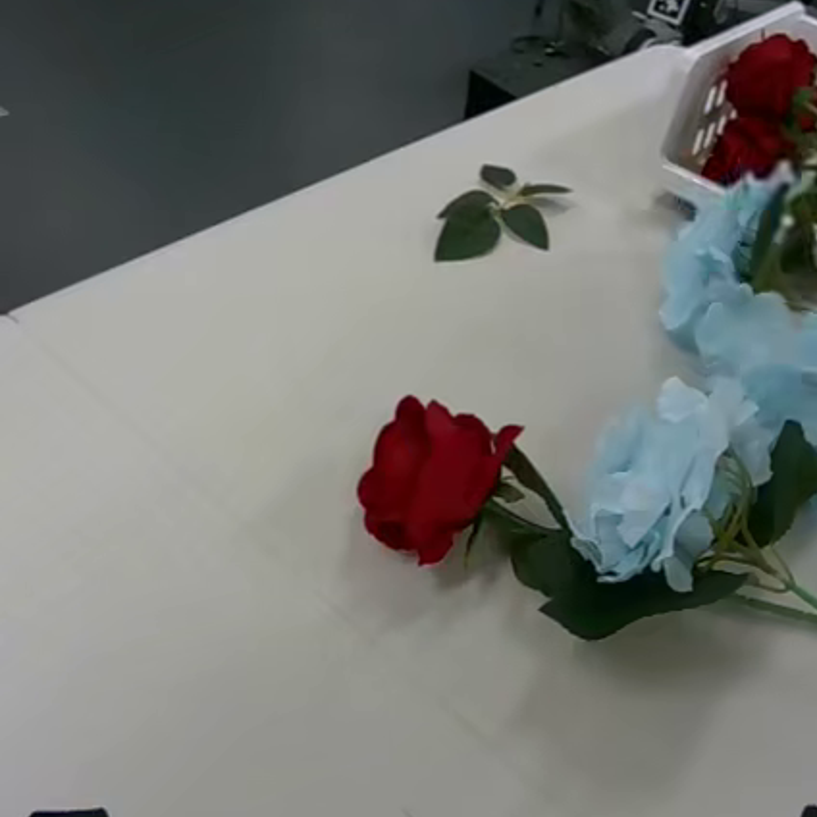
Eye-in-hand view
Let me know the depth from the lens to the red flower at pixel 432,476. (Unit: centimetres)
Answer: 36.8 centimetres
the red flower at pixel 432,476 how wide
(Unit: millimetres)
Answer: 64 millimetres
